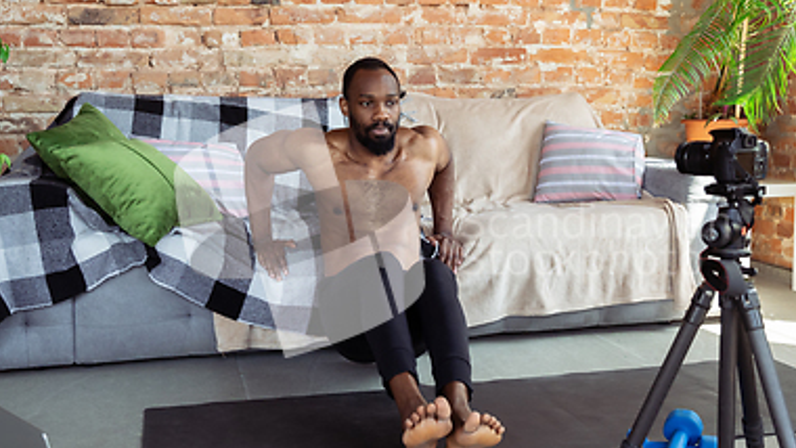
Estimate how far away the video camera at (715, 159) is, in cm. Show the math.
Endpoints: (674, 155), (768, 155)
Physical size: about 17.1 cm
Size in pixels = 768 - 674 = 94 px
Focal length: about 820 px
Depth = focal length * physical size / size in pixels = 820 * 17.1 / 94 = 149.2 cm
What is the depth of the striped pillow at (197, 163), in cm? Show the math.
Endpoints: (155, 138), (244, 217)
Physical size: about 43.1 cm
Size in pixels = sqrt((244 - 155)^2 + (217 - 138)^2) = 119 px
Depth = focal length * physical size / size in pixels = 820 * 43.1 / 119 = 297.0 cm
